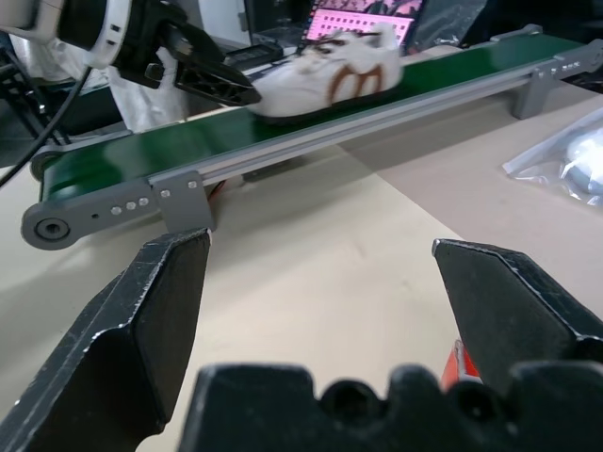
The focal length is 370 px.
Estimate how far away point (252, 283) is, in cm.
29.4
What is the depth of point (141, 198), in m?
0.29
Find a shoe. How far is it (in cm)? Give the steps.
Pixel: (325, 76)
Endpoints: (313, 43), (332, 105)
Apparent size = √((332 - 313)² + (105 - 43)²) = 65 px
Actual size ≈ 5.8 cm
Depth = focal length × actual size / apparent size = 370 × 5.8 / 65 = 33.0 cm
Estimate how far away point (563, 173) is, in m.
0.34
